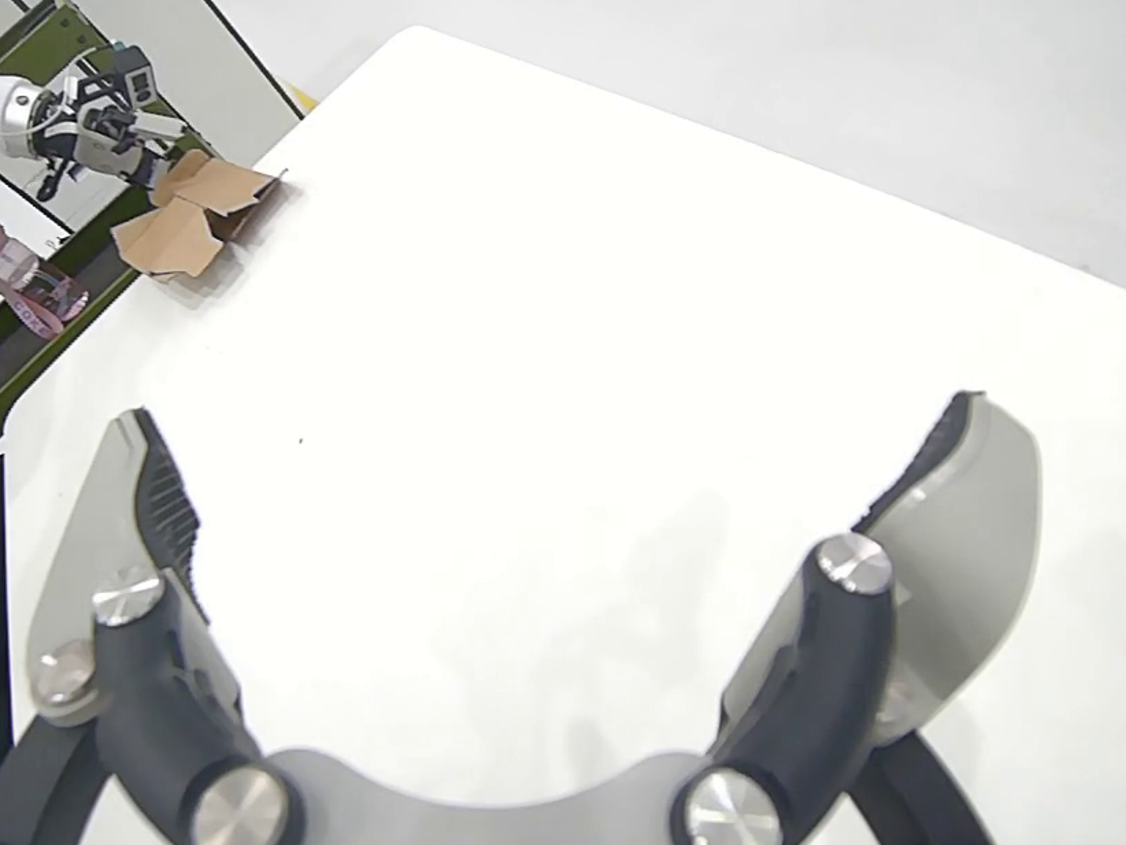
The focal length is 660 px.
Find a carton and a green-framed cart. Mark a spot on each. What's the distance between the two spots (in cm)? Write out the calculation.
Carton: pixel (191, 221), depth ≈ 59.5 cm
Green-framed cart: pixel (7, 317), depth ≈ 100.7 cm
Difference across the image ≈ 53.3 cm
Depth difference = 100.7 − 59.5 = 41.2 cm
Total distance = √(difference across the image² + depth difference²) = √(53.3² + 41.2²) = 67.4 cm
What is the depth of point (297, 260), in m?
0.532
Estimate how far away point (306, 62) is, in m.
2.307
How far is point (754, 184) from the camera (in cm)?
37.3
